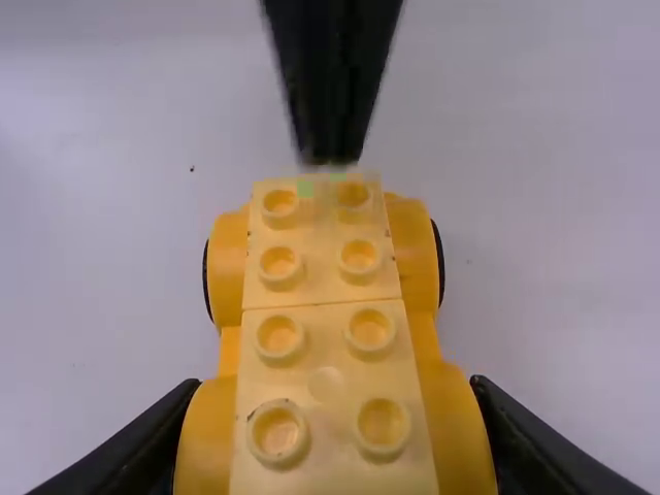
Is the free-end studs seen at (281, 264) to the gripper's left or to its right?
Left
